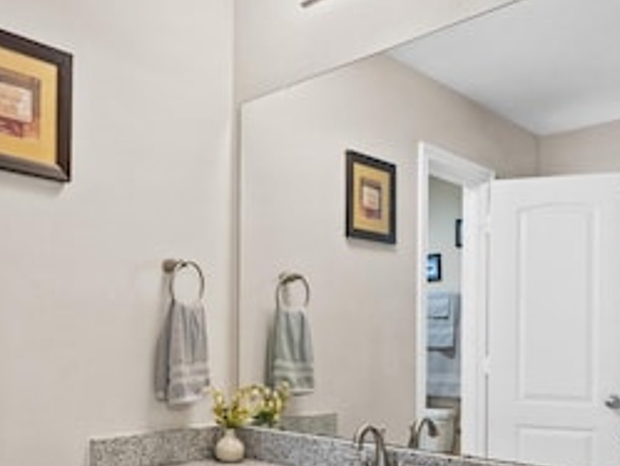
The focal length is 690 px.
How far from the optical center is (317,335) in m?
2.16

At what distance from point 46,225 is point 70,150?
0.22 m

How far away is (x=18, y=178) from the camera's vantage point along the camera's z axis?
1728 mm

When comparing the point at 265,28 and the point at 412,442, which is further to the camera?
the point at 265,28

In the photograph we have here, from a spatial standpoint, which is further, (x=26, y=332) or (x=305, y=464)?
(x=305, y=464)

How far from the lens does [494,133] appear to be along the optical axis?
1919mm

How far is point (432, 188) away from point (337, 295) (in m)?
0.41

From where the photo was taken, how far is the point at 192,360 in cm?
204

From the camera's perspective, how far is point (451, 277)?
1960 mm

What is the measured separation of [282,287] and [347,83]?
0.63 m

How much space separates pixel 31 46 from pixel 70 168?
0.32m

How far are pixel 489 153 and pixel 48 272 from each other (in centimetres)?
117

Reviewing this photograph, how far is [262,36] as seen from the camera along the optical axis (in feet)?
7.72

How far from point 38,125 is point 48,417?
0.77 m

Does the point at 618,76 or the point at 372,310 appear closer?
the point at 618,76

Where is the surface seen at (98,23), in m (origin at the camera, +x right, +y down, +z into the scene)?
(-0.60, -0.58, 1.99)

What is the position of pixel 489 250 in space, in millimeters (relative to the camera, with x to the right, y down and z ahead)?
(431, 59, 1888)

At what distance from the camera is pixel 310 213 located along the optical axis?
2.23 metres

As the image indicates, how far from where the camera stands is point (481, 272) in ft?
6.24

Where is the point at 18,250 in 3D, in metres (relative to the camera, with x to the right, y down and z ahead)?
(-0.75, 0.04, 1.69)

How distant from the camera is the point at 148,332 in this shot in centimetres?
199
